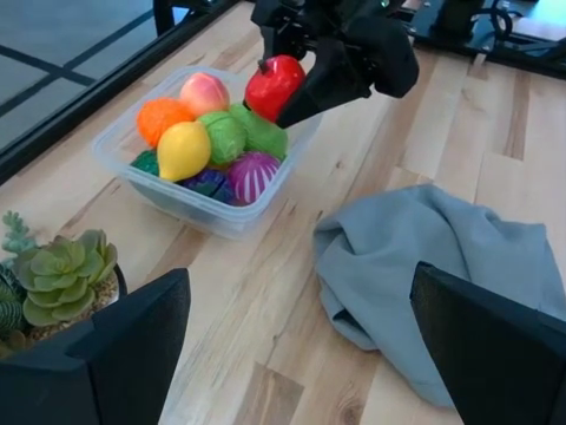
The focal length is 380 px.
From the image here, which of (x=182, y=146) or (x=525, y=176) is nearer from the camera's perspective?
(x=182, y=146)

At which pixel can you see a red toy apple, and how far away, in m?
(275, 86), 0.316 m

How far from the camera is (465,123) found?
0.49m

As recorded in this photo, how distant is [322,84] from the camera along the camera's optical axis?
309 mm

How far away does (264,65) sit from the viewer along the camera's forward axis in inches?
12.78

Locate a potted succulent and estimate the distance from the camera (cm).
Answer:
(22, 283), 22.8 cm

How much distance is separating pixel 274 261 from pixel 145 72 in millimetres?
348

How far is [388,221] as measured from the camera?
320 millimetres

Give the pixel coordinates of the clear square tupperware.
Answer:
[118,159]

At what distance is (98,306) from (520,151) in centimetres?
47.8

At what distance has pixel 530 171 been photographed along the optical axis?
0.44 m

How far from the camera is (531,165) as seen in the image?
0.45m

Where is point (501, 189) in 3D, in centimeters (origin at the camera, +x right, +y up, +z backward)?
(23.5, 2.5, -42.2)

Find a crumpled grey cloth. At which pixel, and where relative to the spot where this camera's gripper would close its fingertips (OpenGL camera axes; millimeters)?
[401,243], offset (88, -4, -193)

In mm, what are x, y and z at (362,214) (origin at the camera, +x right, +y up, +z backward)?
(67, -2, -328)

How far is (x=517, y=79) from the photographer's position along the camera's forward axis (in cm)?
56.5

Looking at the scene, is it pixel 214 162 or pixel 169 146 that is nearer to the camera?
pixel 169 146

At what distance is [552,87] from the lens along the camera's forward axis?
0.56 metres

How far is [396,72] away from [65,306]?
0.28 m

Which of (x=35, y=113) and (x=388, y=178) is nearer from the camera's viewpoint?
(x=388, y=178)

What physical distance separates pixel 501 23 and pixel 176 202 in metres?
0.60
